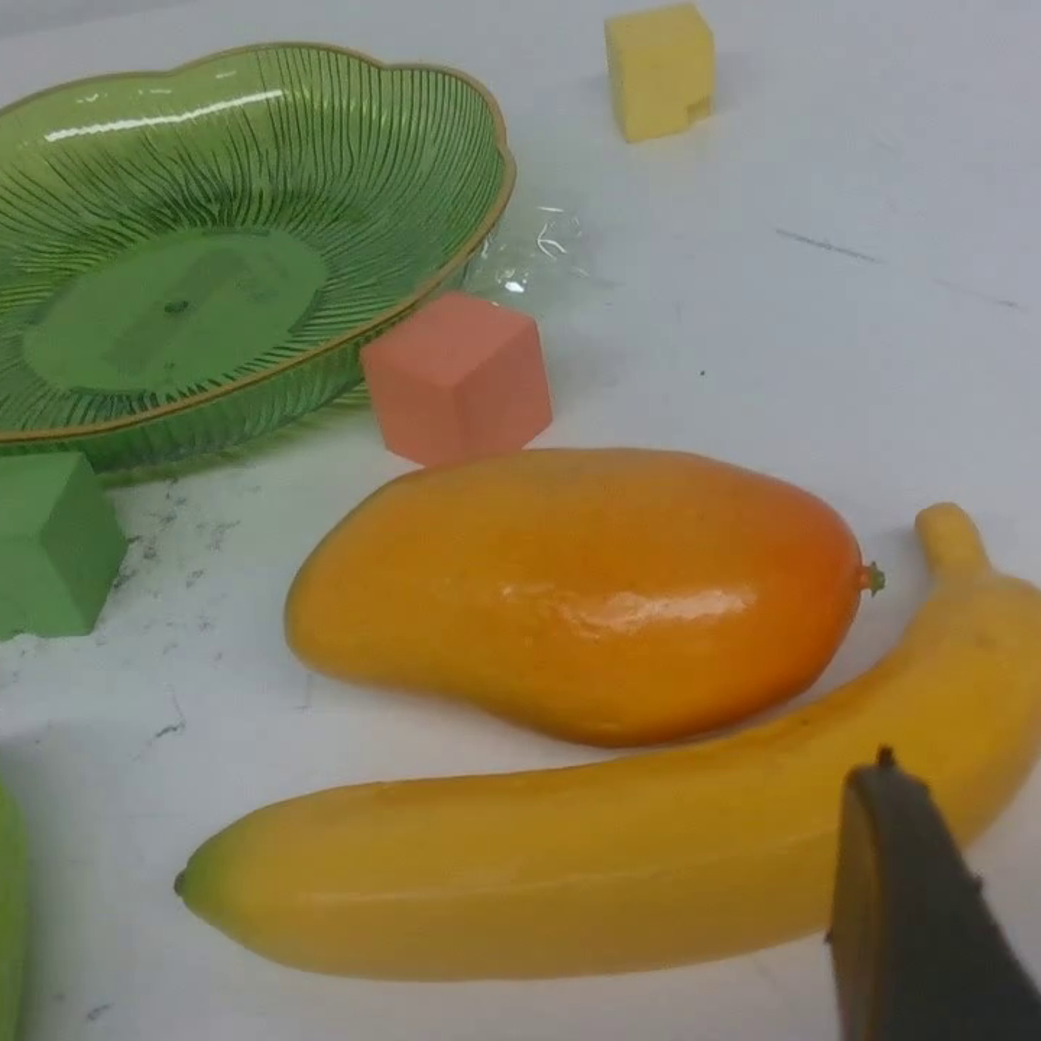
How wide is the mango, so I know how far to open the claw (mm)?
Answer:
about 65 mm
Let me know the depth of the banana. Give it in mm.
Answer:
about 227 mm
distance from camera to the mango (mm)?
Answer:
about 257 mm
